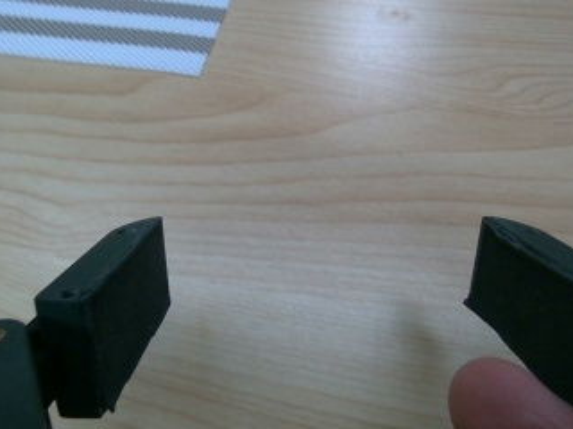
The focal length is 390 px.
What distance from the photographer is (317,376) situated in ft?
0.360

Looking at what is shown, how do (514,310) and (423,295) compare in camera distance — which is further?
(423,295)

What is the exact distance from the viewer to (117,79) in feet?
0.541

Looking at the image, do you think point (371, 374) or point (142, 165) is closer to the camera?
point (371, 374)

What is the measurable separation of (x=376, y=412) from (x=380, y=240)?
52 millimetres

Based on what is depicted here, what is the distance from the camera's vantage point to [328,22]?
18.4cm

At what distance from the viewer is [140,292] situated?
0.080 meters

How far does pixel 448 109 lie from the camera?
158 mm

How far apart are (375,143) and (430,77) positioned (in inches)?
1.80

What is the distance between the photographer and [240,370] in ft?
0.362

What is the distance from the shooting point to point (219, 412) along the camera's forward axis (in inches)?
4.14

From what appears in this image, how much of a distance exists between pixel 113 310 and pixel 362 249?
82 millimetres

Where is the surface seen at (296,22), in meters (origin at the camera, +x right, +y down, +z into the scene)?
(0.005, -0.091, 0.184)

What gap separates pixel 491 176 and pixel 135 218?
0.129 meters

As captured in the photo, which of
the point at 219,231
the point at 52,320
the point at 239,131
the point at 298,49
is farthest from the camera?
the point at 298,49

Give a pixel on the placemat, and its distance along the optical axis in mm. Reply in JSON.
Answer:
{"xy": [70, 31], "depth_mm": 179}

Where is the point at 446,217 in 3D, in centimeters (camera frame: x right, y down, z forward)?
(5.5, 0.1, 13.4)

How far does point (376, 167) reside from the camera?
0.144 metres
